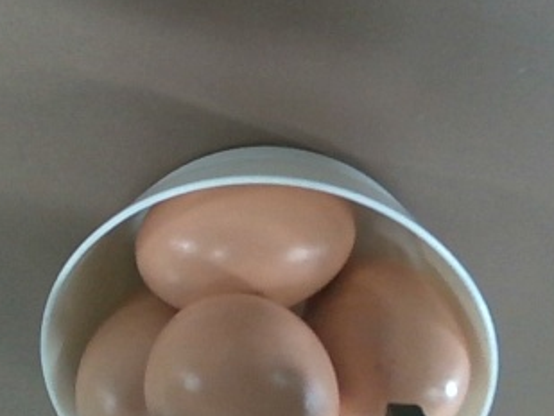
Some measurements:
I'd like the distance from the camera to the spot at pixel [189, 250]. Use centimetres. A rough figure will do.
The z-distance from the camera to the spot at pixel [189, 250] is 17 centimetres.
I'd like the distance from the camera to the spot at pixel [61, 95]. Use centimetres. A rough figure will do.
From the viewpoint of this photo, the spot at pixel [61, 95] is 19 centimetres away.
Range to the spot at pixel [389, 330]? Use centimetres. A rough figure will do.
The distance from the camera to the spot at pixel [389, 330] is 18 centimetres.
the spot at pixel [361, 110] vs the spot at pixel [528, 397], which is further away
Of the two, the spot at pixel [361, 110] and the spot at pixel [528, 397], the farther is the spot at pixel [528, 397].
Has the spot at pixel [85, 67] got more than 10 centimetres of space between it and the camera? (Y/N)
Y
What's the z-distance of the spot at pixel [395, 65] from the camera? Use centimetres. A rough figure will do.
The depth of the spot at pixel [395, 65] is 19 centimetres.
